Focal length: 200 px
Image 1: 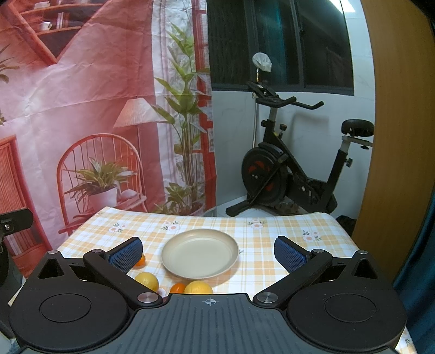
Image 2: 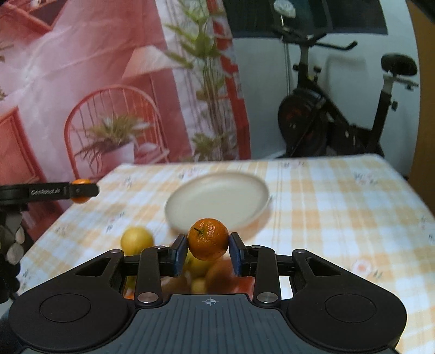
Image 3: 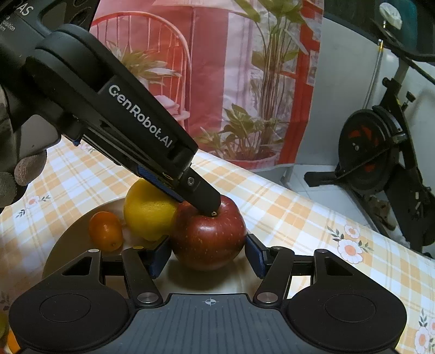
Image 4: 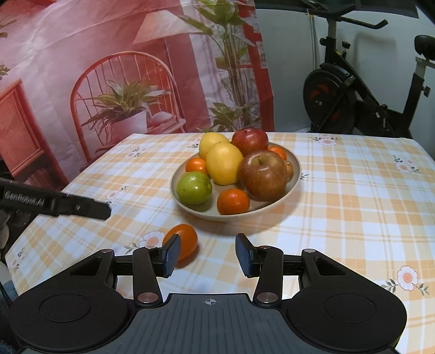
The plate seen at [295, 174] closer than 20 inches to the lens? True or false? true
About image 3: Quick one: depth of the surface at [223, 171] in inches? 11.9 inches
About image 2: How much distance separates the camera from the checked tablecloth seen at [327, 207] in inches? 12.3 inches
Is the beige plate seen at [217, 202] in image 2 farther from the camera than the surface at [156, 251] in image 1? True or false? false
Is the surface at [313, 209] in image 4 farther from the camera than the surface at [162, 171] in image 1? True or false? false
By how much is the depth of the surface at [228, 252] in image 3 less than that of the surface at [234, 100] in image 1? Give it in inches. 57.4 inches
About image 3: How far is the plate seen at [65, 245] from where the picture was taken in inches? 6.2 inches
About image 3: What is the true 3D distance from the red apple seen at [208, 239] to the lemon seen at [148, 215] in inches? 2.7 inches
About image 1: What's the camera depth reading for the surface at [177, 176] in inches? 42.9 inches
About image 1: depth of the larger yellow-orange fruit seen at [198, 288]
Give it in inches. 13.5 inches
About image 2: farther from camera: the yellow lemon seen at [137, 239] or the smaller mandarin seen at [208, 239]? the yellow lemon
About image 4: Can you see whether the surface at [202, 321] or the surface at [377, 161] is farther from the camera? the surface at [377, 161]
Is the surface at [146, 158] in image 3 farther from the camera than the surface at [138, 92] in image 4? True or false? false
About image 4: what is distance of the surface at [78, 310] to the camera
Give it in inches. 1.7 inches
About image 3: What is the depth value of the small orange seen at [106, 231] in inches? 6.4 inches
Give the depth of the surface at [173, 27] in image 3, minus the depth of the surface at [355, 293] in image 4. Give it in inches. 15.1 inches
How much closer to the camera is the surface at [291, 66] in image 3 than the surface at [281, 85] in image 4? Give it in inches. 25.2 inches
